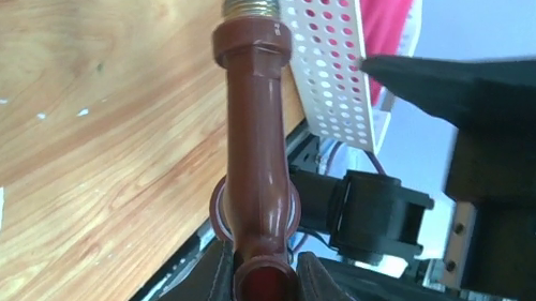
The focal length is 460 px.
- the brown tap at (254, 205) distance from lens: 14 centimetres
